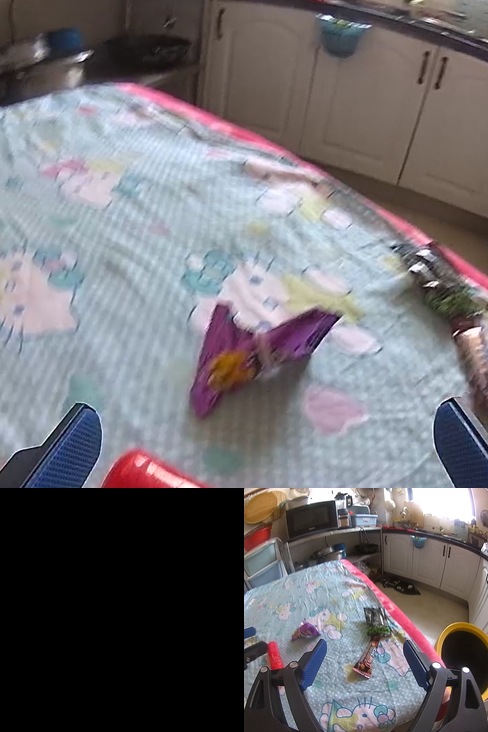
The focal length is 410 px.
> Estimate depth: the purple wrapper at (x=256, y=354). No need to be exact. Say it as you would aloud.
twenty centimetres
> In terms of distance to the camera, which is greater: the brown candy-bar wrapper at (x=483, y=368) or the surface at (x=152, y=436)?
the brown candy-bar wrapper at (x=483, y=368)
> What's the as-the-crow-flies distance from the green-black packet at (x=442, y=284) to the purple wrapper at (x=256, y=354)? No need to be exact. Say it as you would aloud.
sixteen centimetres
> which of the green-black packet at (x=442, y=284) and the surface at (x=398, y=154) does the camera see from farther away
the surface at (x=398, y=154)
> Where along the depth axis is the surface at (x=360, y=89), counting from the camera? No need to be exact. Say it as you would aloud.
one hundred thirty-nine centimetres
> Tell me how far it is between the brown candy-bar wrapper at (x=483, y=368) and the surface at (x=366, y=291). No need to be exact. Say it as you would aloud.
ten centimetres
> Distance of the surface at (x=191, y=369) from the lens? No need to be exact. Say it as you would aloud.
twenty-two centimetres
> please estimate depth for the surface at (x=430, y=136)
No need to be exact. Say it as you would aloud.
one hundred thirty-eight centimetres
